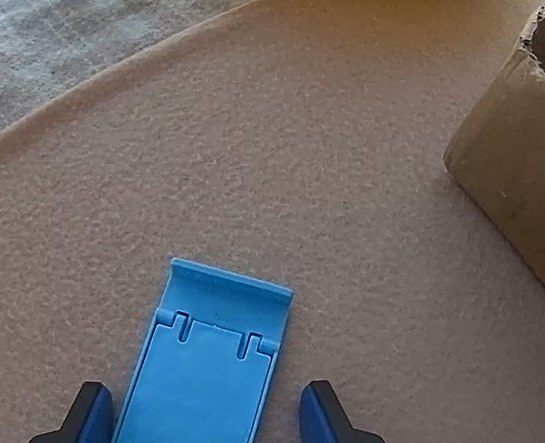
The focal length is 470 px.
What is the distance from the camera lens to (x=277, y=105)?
6.62 inches

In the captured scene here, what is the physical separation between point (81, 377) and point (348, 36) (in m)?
0.169

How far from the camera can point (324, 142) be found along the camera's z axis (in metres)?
0.162

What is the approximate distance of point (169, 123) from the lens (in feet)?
0.523

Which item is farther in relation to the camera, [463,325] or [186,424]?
[463,325]

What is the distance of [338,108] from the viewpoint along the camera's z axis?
0.171 m

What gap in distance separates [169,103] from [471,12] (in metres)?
0.170

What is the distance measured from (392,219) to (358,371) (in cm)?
5.1

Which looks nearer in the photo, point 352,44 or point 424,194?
point 424,194

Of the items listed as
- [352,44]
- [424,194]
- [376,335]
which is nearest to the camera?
[376,335]

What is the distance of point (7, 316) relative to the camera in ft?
0.396

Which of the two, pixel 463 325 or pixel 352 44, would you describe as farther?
pixel 352 44

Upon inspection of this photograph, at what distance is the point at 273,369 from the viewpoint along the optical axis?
119mm

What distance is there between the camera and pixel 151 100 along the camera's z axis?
16.4 cm

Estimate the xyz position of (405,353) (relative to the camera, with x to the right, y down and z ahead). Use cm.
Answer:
(4.0, 3.8, 13.0)

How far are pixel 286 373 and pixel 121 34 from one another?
0.498 feet

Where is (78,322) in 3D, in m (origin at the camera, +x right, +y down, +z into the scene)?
(-0.055, 0.028, 0.123)

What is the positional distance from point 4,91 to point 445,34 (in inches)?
7.82

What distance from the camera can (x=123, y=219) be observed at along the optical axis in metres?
0.140

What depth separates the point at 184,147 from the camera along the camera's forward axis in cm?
15.5

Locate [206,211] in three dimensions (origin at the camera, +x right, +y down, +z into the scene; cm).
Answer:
(-2.0, -0.3, 14.5)

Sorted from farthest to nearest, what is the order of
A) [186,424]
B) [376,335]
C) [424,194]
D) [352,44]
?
[352,44] → [424,194] → [376,335] → [186,424]

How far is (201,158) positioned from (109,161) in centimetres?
3.1
